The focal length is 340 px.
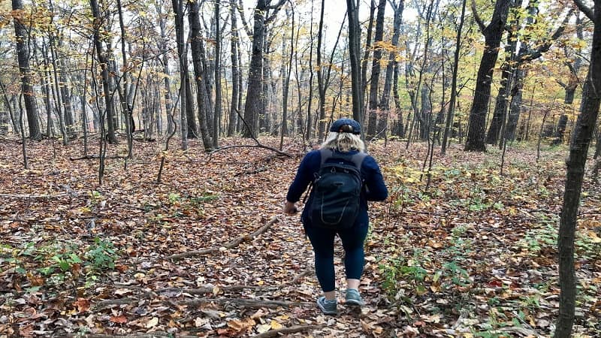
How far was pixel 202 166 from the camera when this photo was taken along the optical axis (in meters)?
10.9

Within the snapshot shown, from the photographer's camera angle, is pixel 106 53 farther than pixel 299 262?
Yes

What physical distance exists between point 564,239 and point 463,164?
8.89 m

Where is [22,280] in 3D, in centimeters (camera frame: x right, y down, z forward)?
(-299, 120, 366)

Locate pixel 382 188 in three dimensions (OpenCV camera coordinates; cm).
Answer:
(75, 18, 313)

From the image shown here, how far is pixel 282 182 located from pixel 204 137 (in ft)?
15.1

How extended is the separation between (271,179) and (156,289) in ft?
19.9

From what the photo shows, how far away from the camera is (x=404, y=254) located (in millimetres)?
4660

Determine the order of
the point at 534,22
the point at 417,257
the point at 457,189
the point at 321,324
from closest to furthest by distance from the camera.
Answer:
the point at 321,324, the point at 417,257, the point at 457,189, the point at 534,22

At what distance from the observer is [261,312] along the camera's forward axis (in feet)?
11.2

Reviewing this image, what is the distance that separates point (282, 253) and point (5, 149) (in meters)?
13.6

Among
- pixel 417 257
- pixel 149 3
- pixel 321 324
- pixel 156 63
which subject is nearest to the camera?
pixel 321 324

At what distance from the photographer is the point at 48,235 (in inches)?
191

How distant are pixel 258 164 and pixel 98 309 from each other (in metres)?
8.08

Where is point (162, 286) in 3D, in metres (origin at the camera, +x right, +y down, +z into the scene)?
(-1.59, 1.36, 3.94)

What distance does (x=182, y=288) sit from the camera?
392 centimetres

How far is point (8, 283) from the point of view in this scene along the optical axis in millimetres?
3559

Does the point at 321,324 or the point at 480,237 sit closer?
the point at 321,324

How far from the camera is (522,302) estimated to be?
3.25 m

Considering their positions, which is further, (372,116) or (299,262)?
(372,116)

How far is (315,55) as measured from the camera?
31891mm

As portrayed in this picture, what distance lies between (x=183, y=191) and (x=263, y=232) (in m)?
2.87

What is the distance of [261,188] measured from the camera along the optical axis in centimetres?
897
